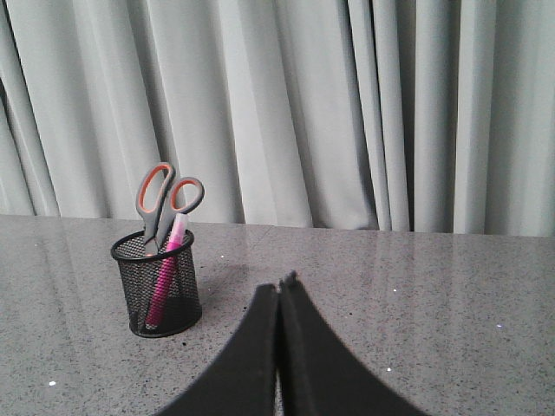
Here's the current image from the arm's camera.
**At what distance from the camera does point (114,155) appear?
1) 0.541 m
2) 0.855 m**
2)

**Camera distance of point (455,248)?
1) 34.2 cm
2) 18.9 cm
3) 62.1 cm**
3)

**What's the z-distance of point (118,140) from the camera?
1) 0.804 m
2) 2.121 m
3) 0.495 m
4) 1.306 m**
1)

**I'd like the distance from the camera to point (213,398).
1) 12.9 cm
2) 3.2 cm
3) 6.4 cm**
3)

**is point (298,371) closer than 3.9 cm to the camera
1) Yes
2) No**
2)

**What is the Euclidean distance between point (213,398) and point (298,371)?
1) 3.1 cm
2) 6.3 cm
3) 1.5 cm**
3)

